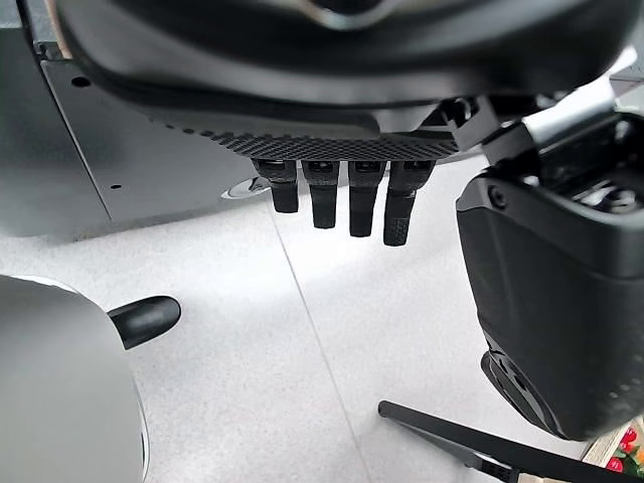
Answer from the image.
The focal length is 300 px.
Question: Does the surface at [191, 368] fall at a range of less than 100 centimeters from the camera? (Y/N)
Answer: Y.

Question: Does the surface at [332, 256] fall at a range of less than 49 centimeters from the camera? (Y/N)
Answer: N.

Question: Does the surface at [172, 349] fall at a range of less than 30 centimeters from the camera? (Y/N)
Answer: N.

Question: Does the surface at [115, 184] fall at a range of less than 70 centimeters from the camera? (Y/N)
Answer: Y.

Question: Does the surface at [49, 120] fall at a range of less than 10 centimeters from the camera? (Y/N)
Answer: N.

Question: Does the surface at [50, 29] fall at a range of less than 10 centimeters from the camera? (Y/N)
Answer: N.

